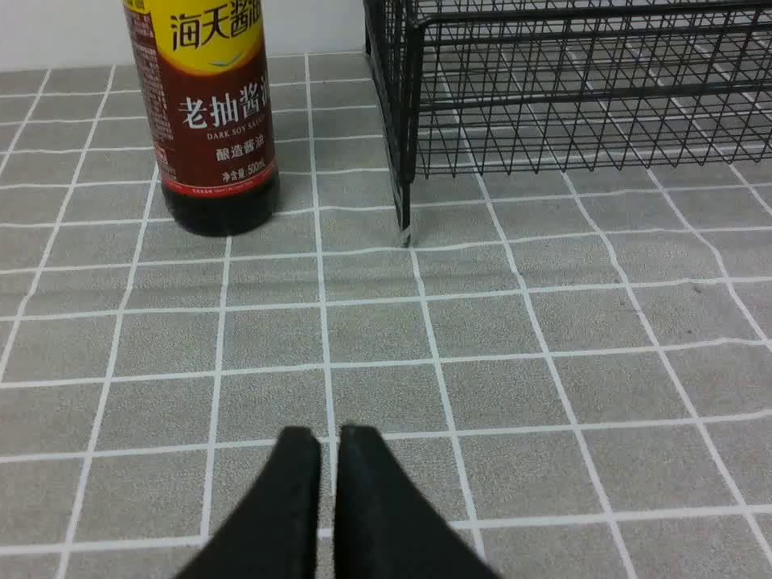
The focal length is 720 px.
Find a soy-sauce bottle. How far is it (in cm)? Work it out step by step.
Pixel: (214, 136)
Edge pixels: (148, 120), (271, 108)
Size in pixels = √((271 - 148)² + (120 - 108)²) = 124 px
Actual size ≈ 6.0 cm
Distance from the camera = focal length · actual size / size in pixels = 720 · 6.0 / 124 = 34.8 cm
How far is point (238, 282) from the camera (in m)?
0.360
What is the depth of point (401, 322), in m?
0.334
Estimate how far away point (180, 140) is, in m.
0.347
